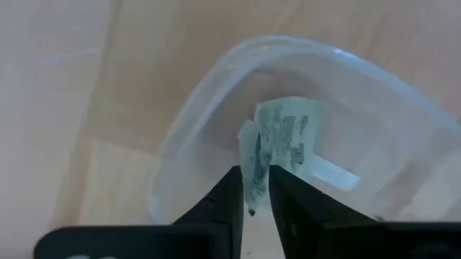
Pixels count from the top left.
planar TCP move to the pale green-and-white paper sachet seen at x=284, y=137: right 1.4 cm and up 1.6 cm
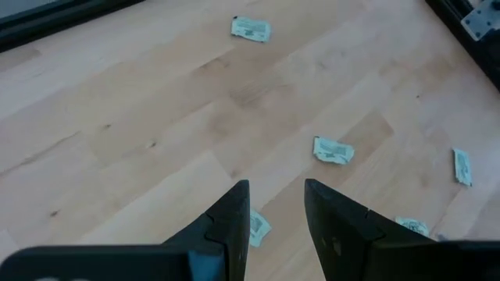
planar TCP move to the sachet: left 0.5 cm and down 12.9 cm
